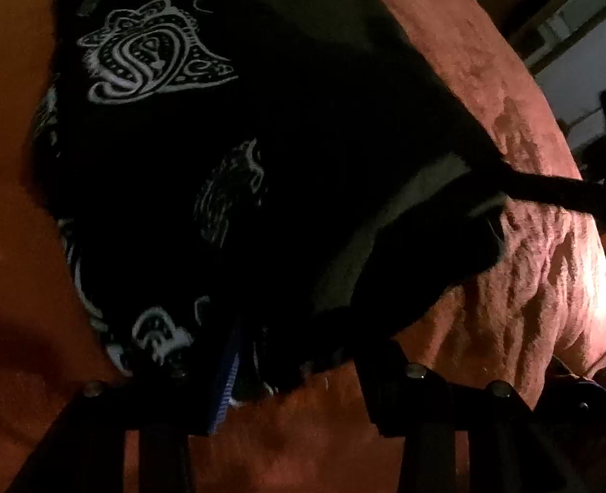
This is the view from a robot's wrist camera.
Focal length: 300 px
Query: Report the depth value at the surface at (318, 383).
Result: ~12.6 cm.
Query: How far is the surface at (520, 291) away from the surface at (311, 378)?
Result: ~18.2 cm.
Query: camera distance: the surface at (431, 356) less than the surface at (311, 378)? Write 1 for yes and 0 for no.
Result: 0
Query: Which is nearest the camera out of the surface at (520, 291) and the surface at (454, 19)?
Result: The surface at (520, 291).
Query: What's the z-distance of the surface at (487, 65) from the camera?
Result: ~29.3 cm.
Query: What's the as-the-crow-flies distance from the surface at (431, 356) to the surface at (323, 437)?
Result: ~7.5 cm.
